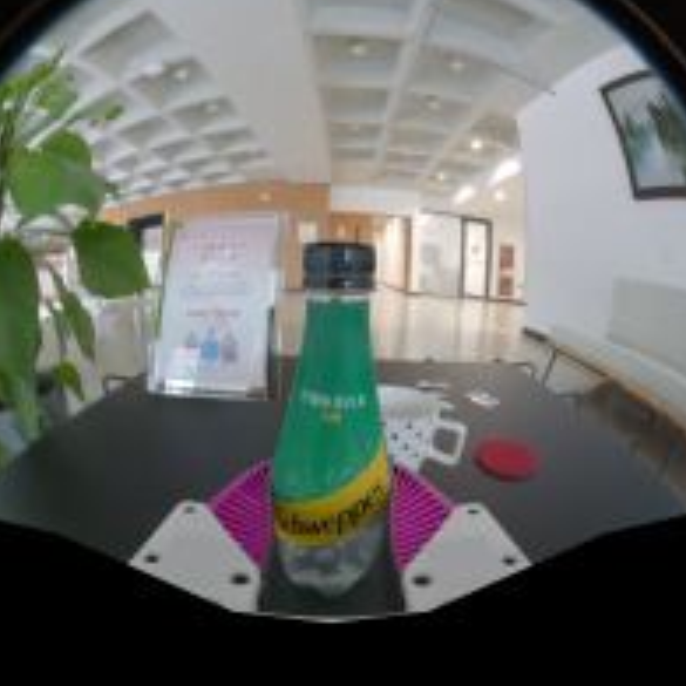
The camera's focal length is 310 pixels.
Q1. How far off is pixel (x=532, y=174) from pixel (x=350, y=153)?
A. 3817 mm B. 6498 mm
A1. A

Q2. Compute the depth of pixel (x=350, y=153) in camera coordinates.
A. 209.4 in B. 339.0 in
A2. A

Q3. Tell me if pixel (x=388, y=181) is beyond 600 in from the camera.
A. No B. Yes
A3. A

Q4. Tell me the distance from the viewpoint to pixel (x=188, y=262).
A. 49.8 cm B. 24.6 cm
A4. A

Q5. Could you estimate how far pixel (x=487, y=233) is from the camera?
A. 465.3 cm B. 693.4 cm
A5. B

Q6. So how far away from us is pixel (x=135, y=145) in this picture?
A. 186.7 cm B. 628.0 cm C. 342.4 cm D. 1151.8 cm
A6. C

